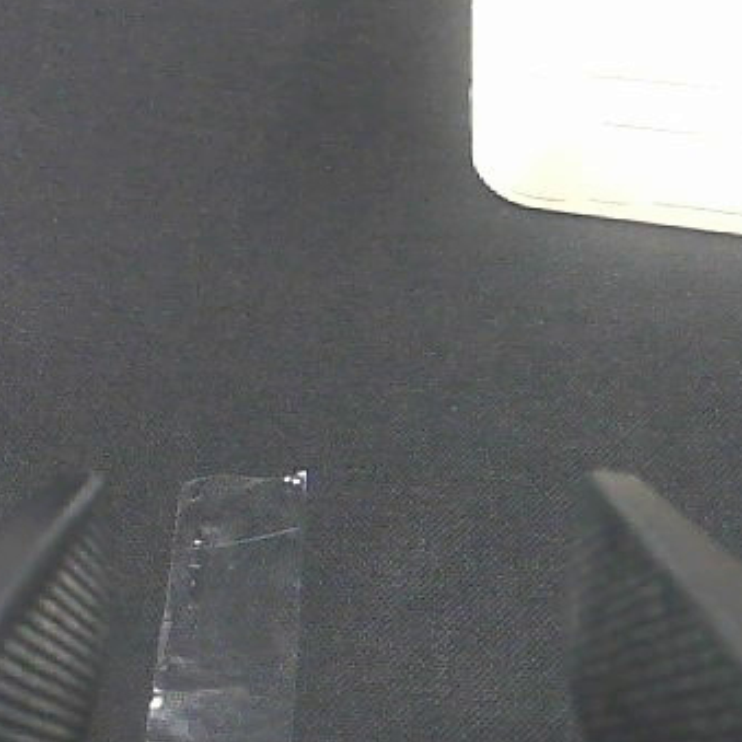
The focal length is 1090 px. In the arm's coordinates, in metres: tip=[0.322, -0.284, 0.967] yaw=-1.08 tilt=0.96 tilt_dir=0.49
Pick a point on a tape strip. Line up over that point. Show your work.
Tape strip: pixel (230, 638)
Spot straight below the gripper: below the picture
Offset right in the picture ~ -0.028 m
Offset up in the picture ~ 0.058 m
Picture right, in the arm's axes = (cos(yaw), sin(yaw)) = (cos(-1.08), sin(-1.08)) = (0.471, -0.882)
Picture up, in the arm's axes = (-sin(yaw), cos(yaw)) = (0.882, 0.471)
Move = offset right * picture right + offset up * picture up = -0.028 * (0.471, -0.882) + 0.058 * (0.882, 0.471) = (0.038, 0.052) m
New position = tip + move = (0.322, -0.284) + (0.038, 0.052) = (0.360, -0.232) m
Distance to move = sqrt(0.038**2 + 0.052**2) = 0.064 m
Lined up already (within 0.02 m)? 0.064 >= 0.02, so no
